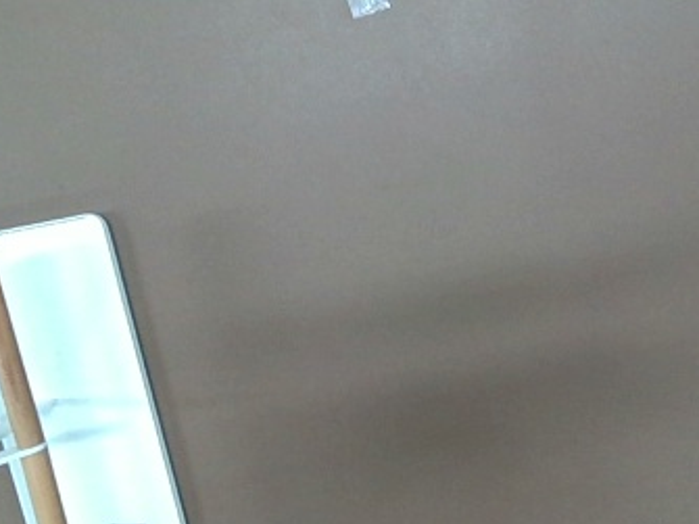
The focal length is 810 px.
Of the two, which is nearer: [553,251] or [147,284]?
[553,251]

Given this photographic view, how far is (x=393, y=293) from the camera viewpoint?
1.750 feet

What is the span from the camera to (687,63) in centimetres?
48.2

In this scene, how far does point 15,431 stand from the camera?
470mm

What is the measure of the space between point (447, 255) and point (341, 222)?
0.072 m

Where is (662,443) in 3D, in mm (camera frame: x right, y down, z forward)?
(211, 122, 527)

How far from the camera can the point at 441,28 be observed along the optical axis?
1.639 feet

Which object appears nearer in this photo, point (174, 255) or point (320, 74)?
point (320, 74)

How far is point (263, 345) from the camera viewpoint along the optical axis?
1.809 feet

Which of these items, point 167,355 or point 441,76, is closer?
point 441,76

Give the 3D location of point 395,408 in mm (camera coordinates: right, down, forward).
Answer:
(32, 98, 547)

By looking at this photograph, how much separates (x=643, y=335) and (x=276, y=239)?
24.9cm

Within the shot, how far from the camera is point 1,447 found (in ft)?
1.850

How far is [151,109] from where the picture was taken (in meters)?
0.534

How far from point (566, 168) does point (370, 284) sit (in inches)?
5.83

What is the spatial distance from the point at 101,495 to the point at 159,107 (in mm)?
269

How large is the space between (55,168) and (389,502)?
0.314 metres

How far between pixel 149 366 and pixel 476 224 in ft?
0.787

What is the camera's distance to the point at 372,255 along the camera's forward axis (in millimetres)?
531

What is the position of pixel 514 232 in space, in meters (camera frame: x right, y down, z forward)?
(0.107, -0.019, 0.516)

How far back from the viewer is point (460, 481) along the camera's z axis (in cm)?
55.0
